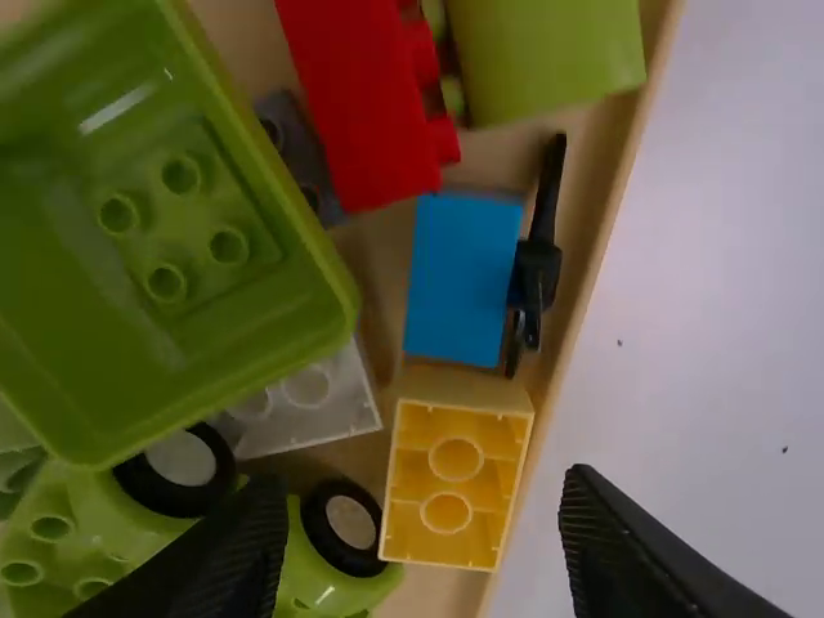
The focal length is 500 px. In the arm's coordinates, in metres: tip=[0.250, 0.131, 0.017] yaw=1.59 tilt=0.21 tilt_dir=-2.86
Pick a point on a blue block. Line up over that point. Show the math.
Blue block: at (465, 277)
Where the gripper would land: (431, 432)
Gap right in the picture ≈ 0.007 m
Gap up in the picture ≈ 0.039 m
Picture right, in the arm's axes = (cos(yaw), sin(yaw)) = (cos(1.59), sin(1.59)) = (-0.019, 1.000)
Picture up, in the arm's axes = (-sin(yaw), cos(yaw)) = (-1.000, -0.019)
Move = gap right × picture right + gap up × picture up = 0.007 × (-0.019, 1.000) + 0.039 × (-1.000, -0.019) = (-0.039, 0.006) m
New position = tip + move = (0.250, 0.131) + (-0.039, 0.006) = (0.211, 0.137) m
Distance to move = √((-0.039)² + 0.006²) = 0.039 m
Lined up already (within 0.02 m)? 0.039 ≥ 0.02, so no
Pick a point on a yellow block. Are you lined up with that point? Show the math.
Yellow block: at (457, 488)
Where the gripper would land: (431, 432)
Gap right in the picture ≈ 0.007 m
Gap up in the picture ≈ -0.016 m
Picture right, in the arm's axes = (cos(yaw), sin(yaw)) = (cos(1.59), sin(1.59)) = (-0.019, 1.000)
Picture up, in the arm's axes = (-sin(yaw), cos(yaw)) = (-1.000, -0.019)
Move = gap right × picture right + gap up × picture up = 0.007 × (-0.019, 1.000) + (-0.016) × (-1.000, -0.019) = (0.016, 0.007) m
New position = tip + move = (0.250, 0.131) + (0.016, 0.007) = (0.266, 0.138) m
Distance to move = √(0.016² + 0.007²) = 0.017 m
Lined up (within 0.02 m)? 0.017 < 0.02, so yes
